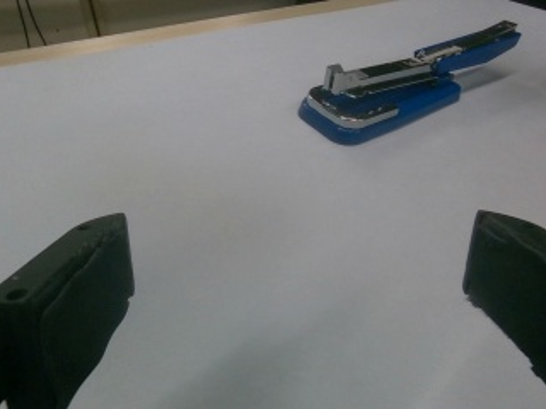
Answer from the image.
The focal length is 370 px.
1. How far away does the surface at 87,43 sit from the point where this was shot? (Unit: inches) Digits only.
15.8
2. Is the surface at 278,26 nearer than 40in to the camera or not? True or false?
True.
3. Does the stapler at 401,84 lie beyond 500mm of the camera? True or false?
False.
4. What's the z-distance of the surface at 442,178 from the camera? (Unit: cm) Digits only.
22.7
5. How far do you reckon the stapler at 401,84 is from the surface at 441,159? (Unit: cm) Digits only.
6.3
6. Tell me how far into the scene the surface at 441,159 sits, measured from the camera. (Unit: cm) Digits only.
24.2
